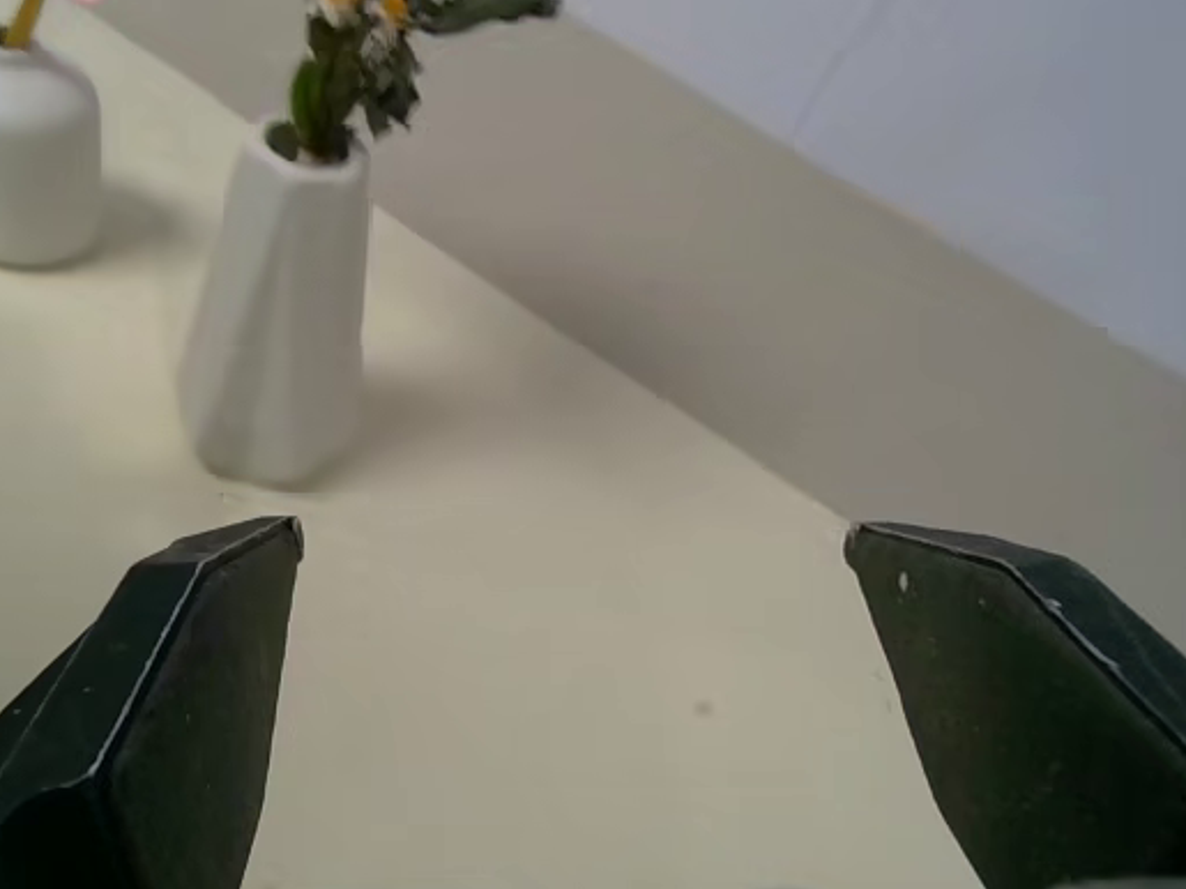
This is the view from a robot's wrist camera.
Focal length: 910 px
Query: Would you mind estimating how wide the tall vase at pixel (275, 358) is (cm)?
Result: 6.0 cm
